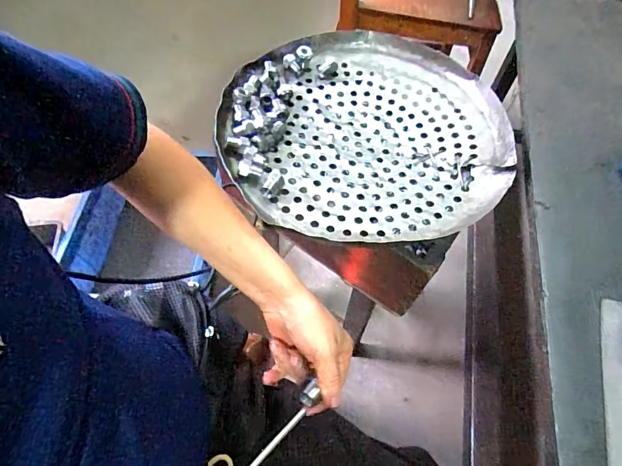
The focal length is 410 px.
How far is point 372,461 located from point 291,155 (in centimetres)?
39.3

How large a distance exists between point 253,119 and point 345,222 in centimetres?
18.2

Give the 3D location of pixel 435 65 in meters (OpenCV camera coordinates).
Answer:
(0.198, -0.265, 0.638)

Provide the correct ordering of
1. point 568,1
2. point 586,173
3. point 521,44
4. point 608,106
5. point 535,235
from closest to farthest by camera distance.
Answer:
point 535,235
point 586,173
point 608,106
point 521,44
point 568,1

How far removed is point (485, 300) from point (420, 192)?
14.85 inches

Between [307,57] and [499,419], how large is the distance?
0.72 metres

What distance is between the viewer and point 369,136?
59.5 centimetres

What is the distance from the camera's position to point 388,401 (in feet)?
2.92

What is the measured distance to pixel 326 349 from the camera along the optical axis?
1.197 ft

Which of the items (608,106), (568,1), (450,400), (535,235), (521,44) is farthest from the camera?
(450,400)

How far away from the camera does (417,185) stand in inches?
21.06

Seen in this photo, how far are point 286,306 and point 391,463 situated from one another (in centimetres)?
25.7

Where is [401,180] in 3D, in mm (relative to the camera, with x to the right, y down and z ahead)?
(123, -71, 545)

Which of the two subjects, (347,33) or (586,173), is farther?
(347,33)

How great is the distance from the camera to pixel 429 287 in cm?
104.5

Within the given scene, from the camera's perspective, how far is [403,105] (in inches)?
24.38

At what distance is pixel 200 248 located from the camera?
1.251 feet

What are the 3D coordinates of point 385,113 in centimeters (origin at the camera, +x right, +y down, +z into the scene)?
(11.4, -18.1, 61.5)

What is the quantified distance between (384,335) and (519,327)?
0.35m

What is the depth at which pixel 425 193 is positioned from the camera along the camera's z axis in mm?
525

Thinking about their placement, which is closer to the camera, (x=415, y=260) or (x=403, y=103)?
(x=415, y=260)

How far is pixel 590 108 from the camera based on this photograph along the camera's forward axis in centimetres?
55.3

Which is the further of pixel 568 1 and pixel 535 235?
pixel 568 1
